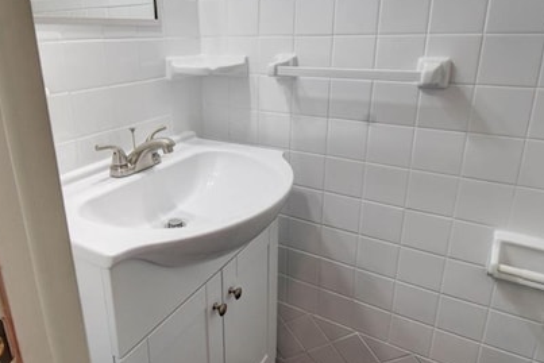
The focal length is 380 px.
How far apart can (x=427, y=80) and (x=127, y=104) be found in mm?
799

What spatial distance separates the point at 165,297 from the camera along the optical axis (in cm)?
80

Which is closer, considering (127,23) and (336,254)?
(127,23)

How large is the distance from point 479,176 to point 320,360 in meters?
0.85

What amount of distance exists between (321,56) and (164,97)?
1.67 ft

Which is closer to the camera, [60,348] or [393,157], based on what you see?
[60,348]

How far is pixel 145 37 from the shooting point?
3.53ft

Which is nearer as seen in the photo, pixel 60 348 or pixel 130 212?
pixel 60 348

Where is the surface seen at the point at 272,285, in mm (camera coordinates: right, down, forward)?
(-6, 328, 1272)

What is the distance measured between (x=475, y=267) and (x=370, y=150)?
1.34 ft

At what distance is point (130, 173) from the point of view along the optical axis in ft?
3.30

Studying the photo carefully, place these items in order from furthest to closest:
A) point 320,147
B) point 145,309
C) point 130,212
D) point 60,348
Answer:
1. point 320,147
2. point 130,212
3. point 145,309
4. point 60,348

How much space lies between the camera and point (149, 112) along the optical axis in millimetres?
1151

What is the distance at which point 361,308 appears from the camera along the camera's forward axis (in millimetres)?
1311

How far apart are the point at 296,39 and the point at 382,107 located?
314mm

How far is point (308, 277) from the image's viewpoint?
1361 mm

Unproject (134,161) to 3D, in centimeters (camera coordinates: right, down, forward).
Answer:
(-38, -6, 101)

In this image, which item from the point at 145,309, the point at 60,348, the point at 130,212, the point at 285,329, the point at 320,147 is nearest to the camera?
the point at 60,348

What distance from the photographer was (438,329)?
1.22 meters

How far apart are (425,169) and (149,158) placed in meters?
0.75

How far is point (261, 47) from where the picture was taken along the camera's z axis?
1.17 metres

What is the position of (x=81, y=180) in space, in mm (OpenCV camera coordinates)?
(-494, -3, 952)

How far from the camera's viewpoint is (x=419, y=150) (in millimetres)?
1072
